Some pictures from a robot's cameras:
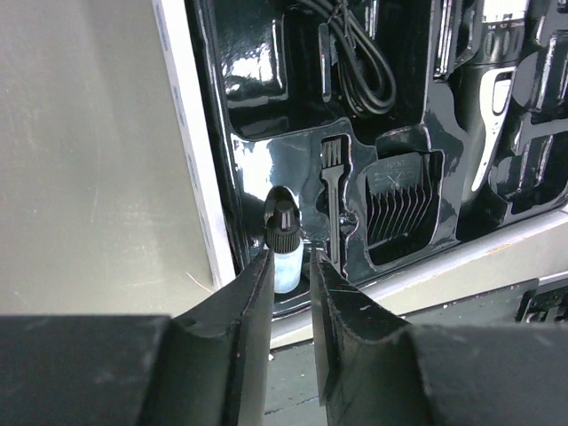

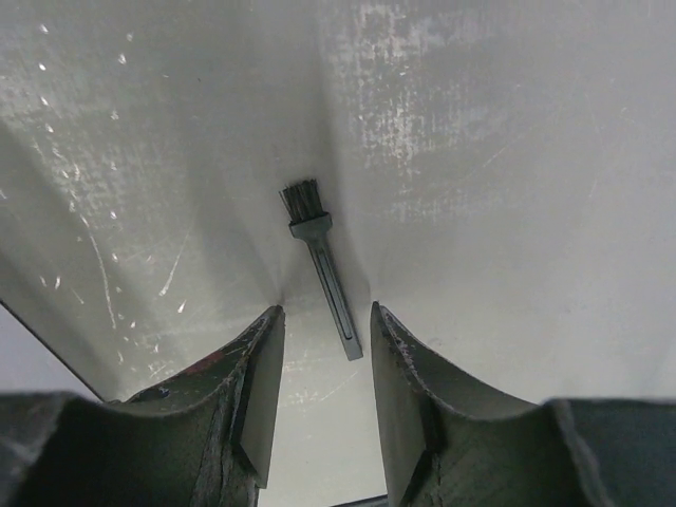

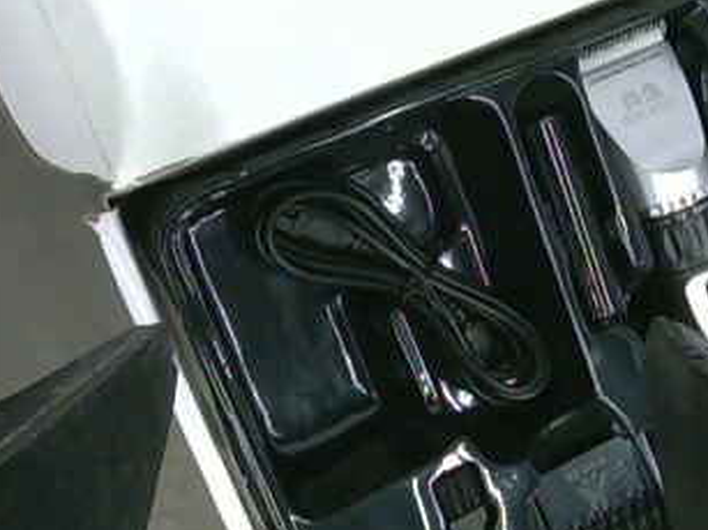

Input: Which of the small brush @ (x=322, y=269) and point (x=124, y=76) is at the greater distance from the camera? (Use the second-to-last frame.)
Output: the small brush @ (x=322, y=269)
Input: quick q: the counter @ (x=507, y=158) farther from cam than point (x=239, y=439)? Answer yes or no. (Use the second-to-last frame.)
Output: yes
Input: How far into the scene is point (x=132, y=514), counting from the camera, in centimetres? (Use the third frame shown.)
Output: 13 cm
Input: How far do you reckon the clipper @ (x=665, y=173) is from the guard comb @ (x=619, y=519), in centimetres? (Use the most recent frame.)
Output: 11 cm
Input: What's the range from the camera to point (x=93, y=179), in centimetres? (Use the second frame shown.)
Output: 12 cm
